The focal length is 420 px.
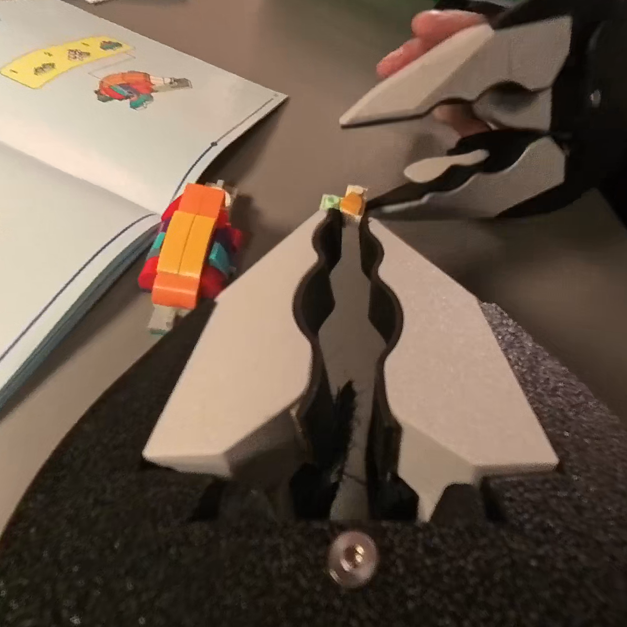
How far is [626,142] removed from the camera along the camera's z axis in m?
0.182

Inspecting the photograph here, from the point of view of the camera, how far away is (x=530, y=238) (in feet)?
0.759

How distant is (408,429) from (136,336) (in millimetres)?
134

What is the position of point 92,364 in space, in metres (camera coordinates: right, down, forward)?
(-0.080, 0.017, 0.167)

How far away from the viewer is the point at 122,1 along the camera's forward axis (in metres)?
0.284

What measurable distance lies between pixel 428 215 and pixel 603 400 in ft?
0.387

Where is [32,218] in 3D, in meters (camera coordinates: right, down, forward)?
(-0.112, -0.041, 0.178)

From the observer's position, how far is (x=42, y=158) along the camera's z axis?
20.7 centimetres

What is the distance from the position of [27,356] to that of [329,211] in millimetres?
116

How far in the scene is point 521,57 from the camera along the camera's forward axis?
14.6 cm

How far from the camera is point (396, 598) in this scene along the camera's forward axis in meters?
0.050

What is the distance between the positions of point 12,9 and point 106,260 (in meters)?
0.196

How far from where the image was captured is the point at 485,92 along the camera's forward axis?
147 millimetres

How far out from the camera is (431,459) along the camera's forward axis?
0.069m

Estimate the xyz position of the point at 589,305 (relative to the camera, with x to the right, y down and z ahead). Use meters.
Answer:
(0.148, -0.006, 0.213)

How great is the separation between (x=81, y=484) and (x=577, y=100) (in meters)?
0.213

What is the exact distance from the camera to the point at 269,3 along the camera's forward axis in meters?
0.315
